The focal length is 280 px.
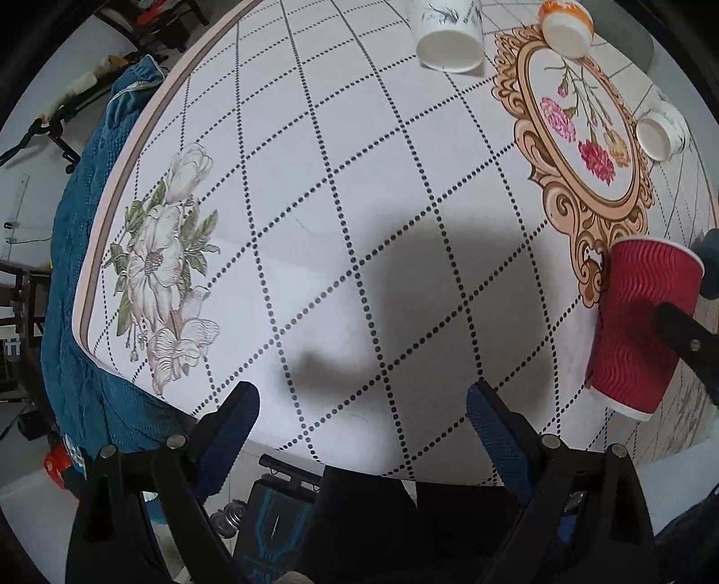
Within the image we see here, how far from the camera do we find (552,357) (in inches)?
5.81

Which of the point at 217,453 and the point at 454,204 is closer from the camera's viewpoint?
the point at 217,453

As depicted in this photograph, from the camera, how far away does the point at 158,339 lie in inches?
6.34

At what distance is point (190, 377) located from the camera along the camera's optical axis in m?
0.16

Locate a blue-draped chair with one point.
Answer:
[69, 251]

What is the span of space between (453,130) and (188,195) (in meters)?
0.20

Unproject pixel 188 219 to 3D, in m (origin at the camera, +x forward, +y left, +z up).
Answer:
(0.161, 0.122, 0.060)

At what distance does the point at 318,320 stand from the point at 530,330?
131 mm

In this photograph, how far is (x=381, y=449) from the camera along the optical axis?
15.2cm

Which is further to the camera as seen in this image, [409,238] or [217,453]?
[409,238]

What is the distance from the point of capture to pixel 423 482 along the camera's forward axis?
0.513 feet

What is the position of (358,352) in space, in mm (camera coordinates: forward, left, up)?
(154, 1, -28)

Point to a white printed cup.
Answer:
(450, 31)

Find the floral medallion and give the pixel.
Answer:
(584, 130)

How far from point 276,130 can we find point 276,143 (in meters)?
0.01

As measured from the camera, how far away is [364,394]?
154 millimetres

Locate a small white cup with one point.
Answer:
[659, 132]

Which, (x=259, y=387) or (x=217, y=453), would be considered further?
(x=259, y=387)

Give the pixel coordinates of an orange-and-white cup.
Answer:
(567,26)

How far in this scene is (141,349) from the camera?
0.529 feet

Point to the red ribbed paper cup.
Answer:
(642, 328)

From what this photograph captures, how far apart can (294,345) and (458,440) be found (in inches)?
4.61

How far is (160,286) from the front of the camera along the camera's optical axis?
6.38 inches
